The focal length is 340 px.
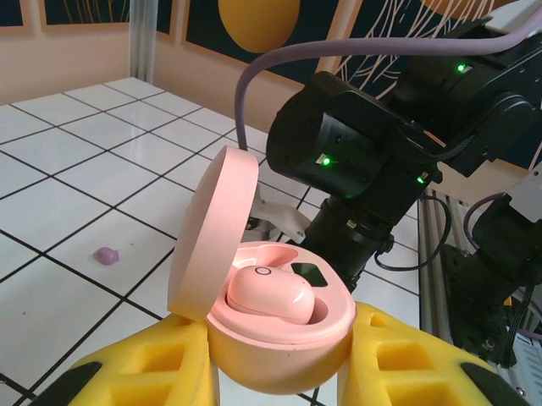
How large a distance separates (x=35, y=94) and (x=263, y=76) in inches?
17.34

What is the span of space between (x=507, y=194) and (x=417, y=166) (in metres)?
0.239

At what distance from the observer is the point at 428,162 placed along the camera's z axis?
0.217 metres

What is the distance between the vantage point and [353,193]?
229 millimetres

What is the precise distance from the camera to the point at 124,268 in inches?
13.80

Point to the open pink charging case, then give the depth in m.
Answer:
[279,338], 0.071 m

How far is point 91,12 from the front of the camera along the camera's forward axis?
25.26 inches

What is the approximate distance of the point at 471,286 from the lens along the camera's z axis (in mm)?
436

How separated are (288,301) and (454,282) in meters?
0.473

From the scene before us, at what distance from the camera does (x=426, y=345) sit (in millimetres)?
69

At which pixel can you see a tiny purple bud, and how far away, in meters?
(106, 255), 0.343 meters

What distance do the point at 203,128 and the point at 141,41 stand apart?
0.297 m

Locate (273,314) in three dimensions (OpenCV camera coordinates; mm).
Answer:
(1, 25, 77)

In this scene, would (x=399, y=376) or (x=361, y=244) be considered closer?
(x=399, y=376)

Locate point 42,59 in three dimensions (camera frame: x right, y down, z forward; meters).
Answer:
(-0.401, -0.257, 0.586)

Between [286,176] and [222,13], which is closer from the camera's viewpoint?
[286,176]

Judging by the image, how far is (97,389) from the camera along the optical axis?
0.187ft

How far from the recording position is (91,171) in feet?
1.525
